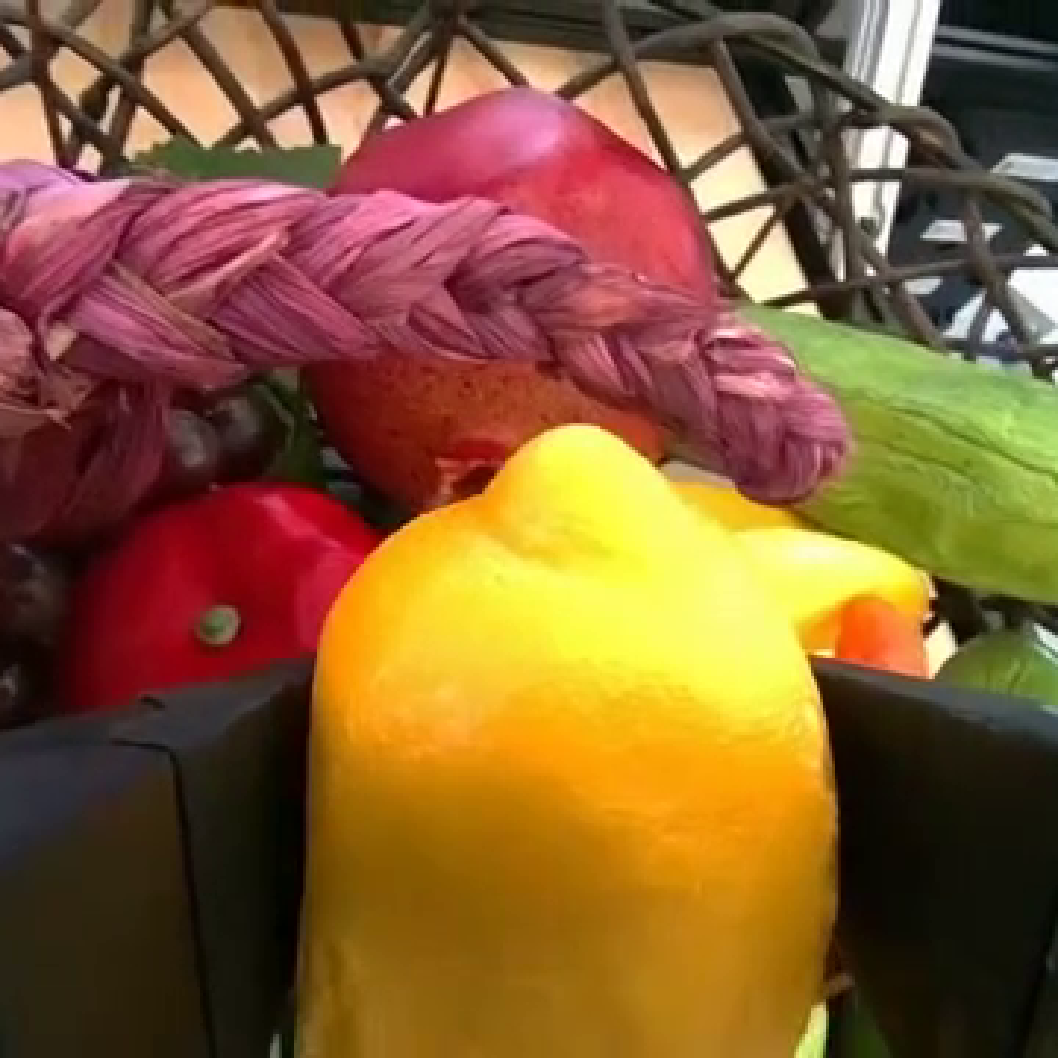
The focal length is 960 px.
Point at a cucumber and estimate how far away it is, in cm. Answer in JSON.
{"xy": [1009, 483], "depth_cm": 18.2}
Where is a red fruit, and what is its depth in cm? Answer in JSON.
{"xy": [512, 148], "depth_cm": 16.0}
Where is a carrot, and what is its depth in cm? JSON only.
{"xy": [880, 618], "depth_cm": 17.5}
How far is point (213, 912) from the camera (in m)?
0.07
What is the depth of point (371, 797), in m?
0.08
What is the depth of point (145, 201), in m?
0.11
